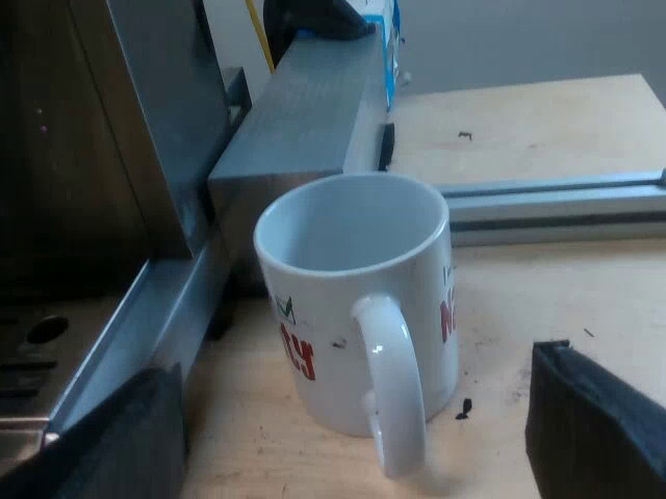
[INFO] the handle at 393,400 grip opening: 1.6 centimetres
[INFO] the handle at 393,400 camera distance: 21.8 centimetres
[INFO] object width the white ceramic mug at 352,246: 7.6 centimetres
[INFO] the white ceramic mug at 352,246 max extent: 12.0 centimetres
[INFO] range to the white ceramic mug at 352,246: 31.5 centimetres
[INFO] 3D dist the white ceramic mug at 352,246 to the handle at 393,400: 11.3 centimetres
